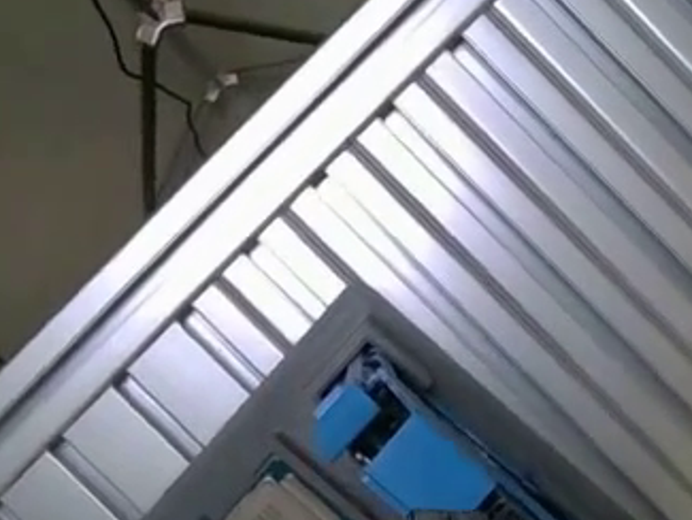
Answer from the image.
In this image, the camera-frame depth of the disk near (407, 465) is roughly 191 millimeters.
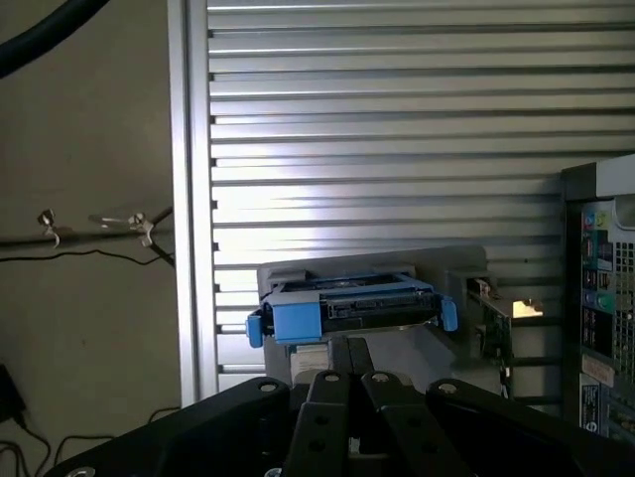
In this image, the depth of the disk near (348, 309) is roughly 219 millimeters.
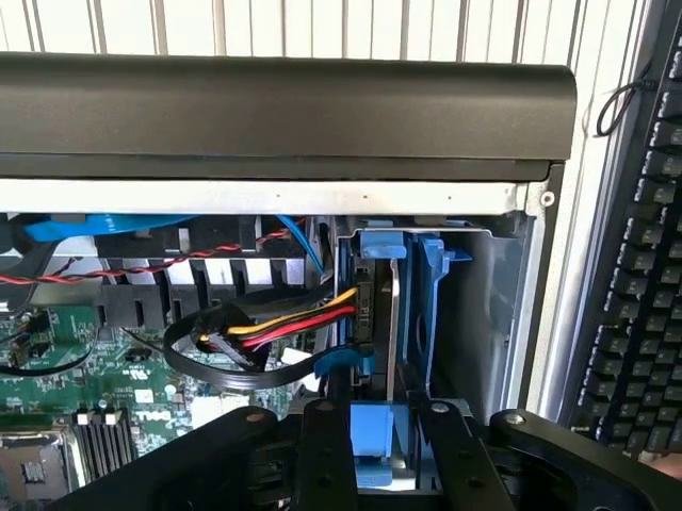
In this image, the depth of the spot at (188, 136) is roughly 130 millimeters.
